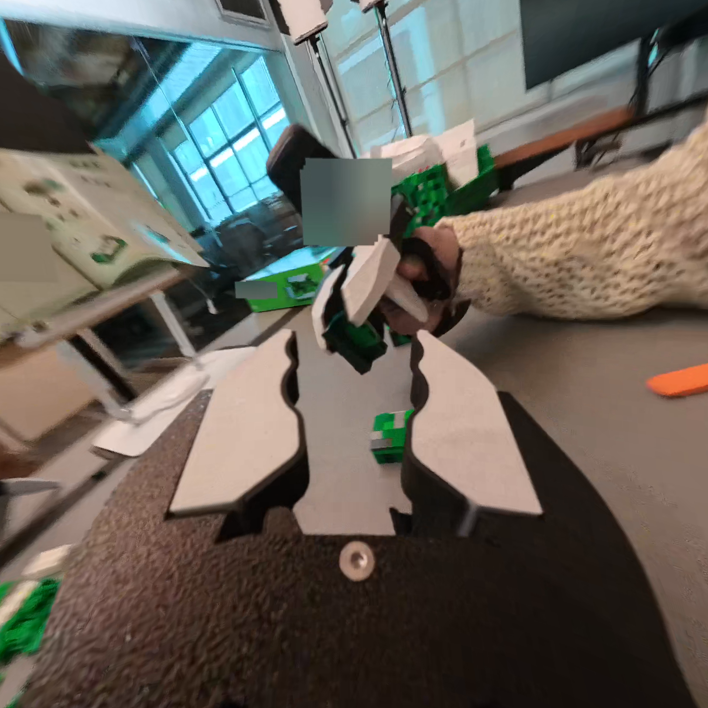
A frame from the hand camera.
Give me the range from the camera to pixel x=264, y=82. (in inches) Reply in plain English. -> Pixel x=264, y=82 has a depth from the camera of 160.6 inches.
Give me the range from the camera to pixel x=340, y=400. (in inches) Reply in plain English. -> Pixel x=340, y=400 has a depth from the camera of 11.6 inches.
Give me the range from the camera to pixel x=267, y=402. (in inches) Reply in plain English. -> Pixel x=267, y=402 has a depth from the camera of 3.4 inches.
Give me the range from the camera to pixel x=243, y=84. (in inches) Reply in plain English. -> Pixel x=243, y=84 has a depth from the camera of 166.5 inches.
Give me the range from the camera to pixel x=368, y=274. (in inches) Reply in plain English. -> Pixel x=368, y=274 has a depth from the camera of 6.1 inches.
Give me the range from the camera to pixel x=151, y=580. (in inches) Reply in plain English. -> Pixel x=151, y=580 has a depth from the camera of 2.0 inches.
